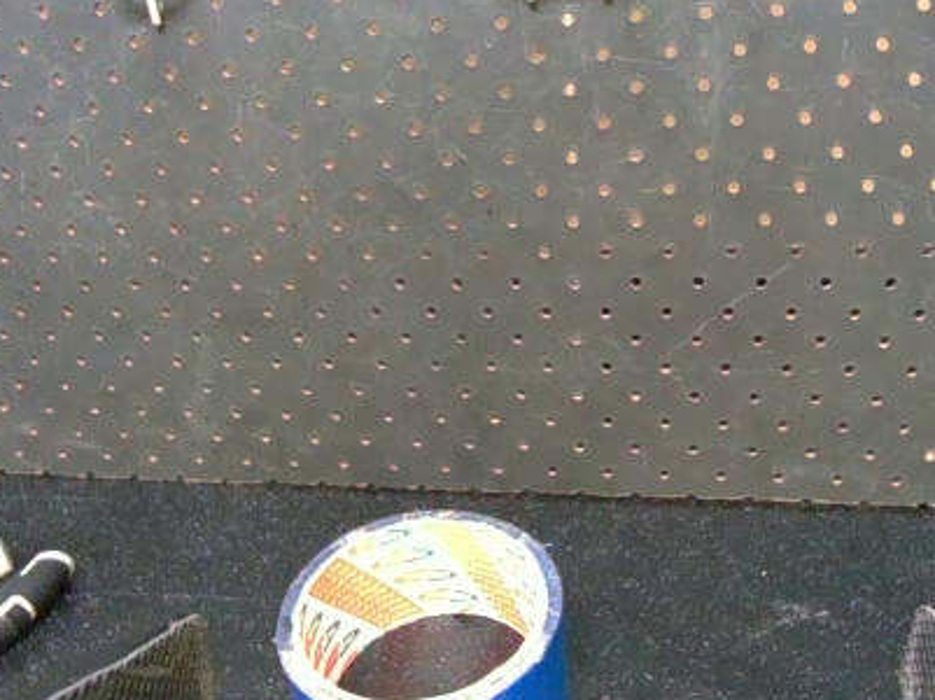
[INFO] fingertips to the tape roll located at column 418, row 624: 8.7 in.
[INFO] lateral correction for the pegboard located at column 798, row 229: Right.
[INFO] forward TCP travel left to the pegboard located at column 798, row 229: 9.0 in.
